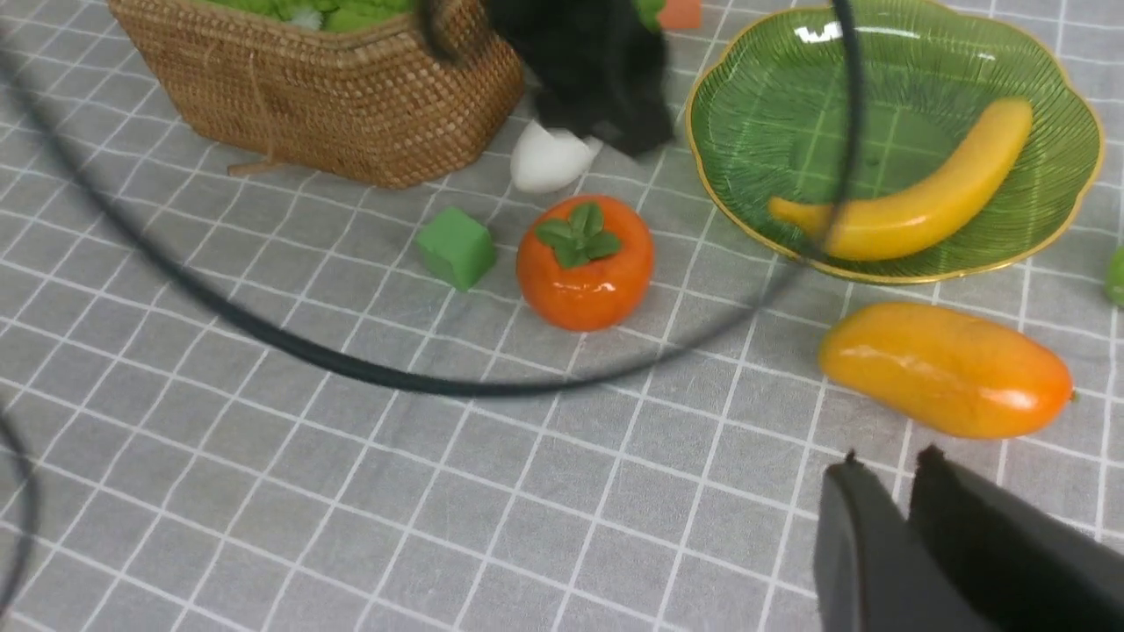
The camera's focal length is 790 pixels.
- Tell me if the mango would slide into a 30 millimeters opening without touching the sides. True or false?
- false
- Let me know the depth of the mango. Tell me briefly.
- Roughly 402 millimeters from the viewpoint.
